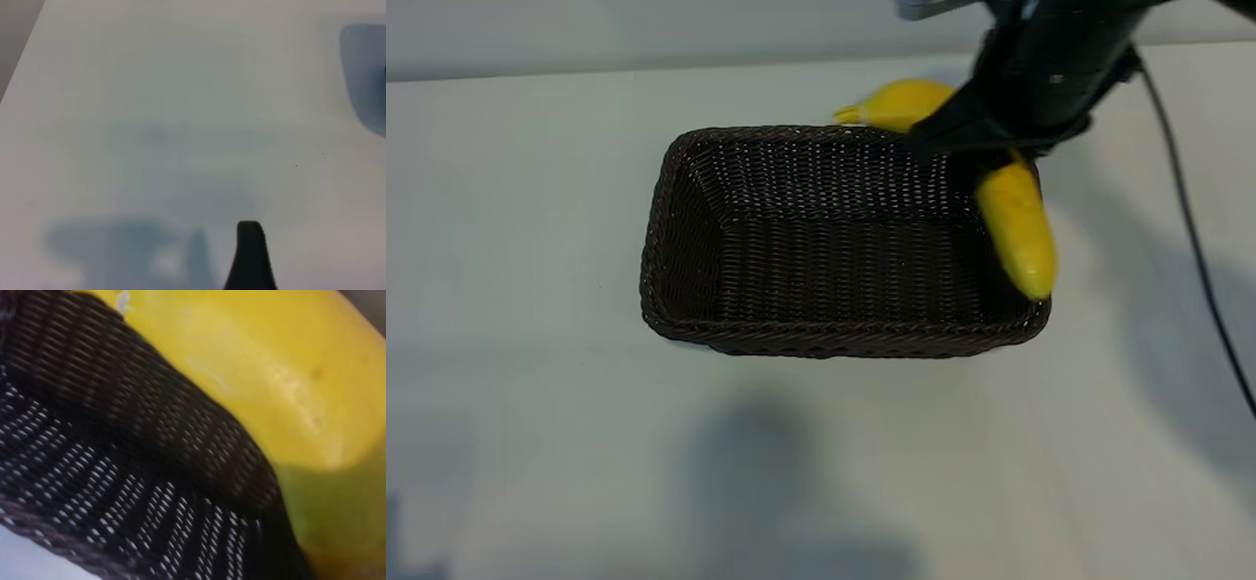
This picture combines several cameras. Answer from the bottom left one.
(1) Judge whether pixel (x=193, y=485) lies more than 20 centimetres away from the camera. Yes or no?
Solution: Yes
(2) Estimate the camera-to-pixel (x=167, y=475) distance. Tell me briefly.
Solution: Pixel (x=167, y=475) sits about 28.7 centimetres away.
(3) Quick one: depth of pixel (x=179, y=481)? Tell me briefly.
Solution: Roughly 28.7 centimetres from the viewpoint.
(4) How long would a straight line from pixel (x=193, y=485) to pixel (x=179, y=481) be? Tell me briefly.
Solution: My estimate is 1.3 centimetres.
